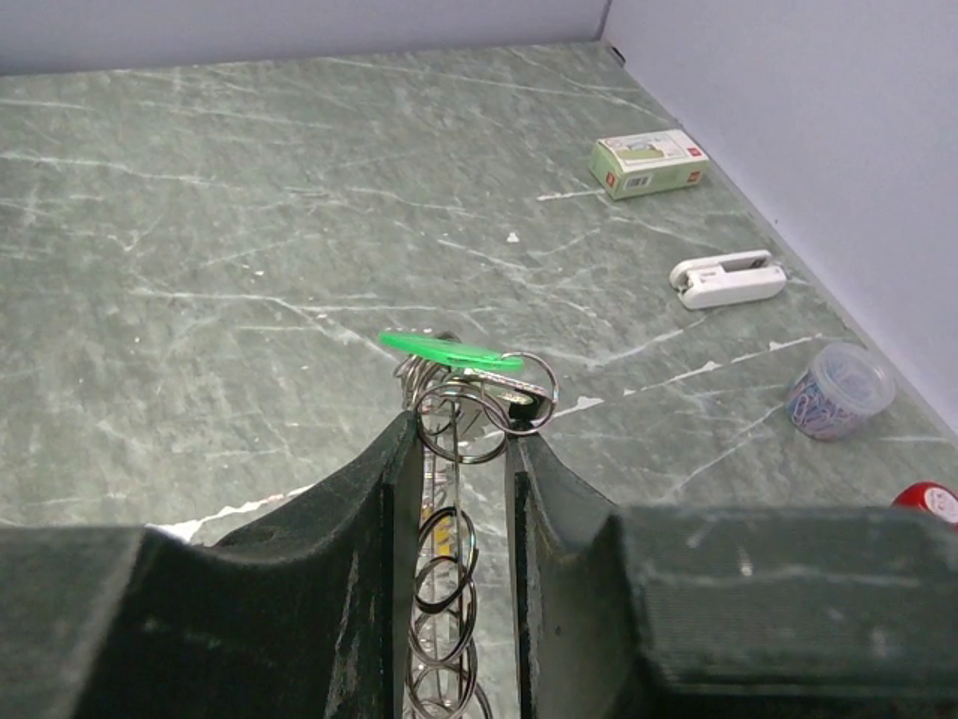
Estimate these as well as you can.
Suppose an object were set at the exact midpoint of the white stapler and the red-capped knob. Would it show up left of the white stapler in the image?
No
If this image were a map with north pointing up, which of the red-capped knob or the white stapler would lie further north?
The white stapler
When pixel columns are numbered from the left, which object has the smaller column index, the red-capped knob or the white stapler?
The white stapler
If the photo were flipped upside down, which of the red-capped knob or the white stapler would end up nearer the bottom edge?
The white stapler
